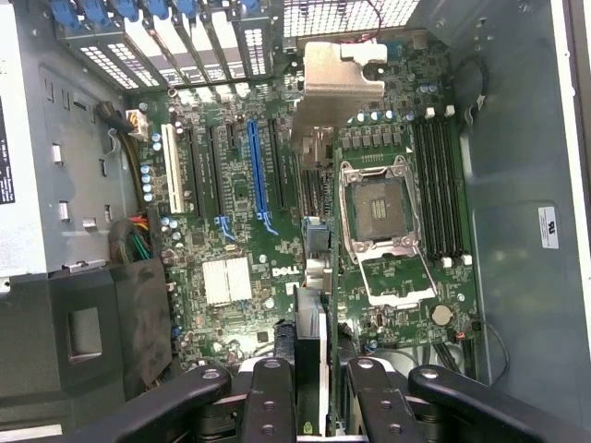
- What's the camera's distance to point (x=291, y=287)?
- about 362 millimetres
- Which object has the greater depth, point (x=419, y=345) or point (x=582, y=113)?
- point (x=419, y=345)
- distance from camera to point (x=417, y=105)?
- about 365 millimetres
